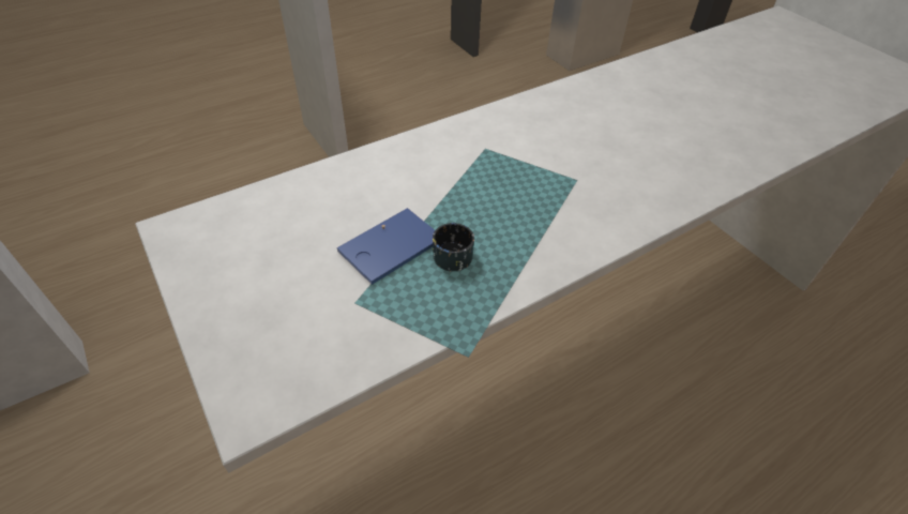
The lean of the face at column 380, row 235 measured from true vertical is 90 deg.
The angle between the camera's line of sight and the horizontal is 47 deg.
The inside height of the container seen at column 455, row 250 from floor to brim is 1.7 in.
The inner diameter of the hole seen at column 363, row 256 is 1.0 in.
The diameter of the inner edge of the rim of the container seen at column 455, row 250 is 2.5 in.
